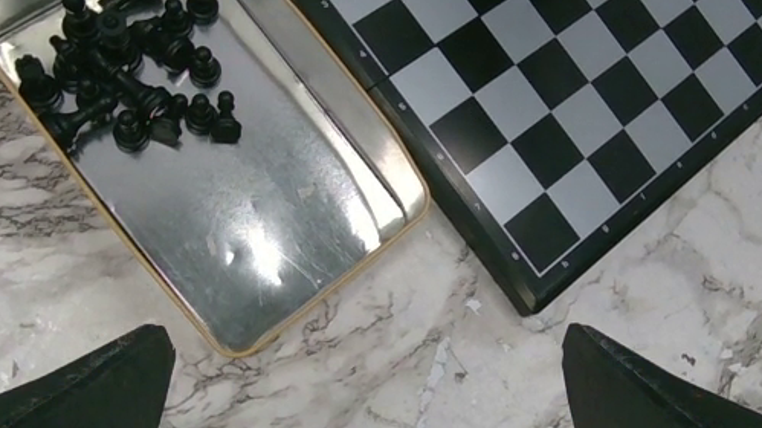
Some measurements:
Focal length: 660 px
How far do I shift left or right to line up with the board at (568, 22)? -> 10.5 cm to the right
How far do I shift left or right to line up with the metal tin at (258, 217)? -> 5.9 cm to the left
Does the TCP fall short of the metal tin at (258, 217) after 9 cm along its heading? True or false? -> true
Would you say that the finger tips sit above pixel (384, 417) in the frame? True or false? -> true
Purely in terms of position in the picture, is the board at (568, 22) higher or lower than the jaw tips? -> higher
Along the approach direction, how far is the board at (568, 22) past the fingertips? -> approx. 25.5 cm
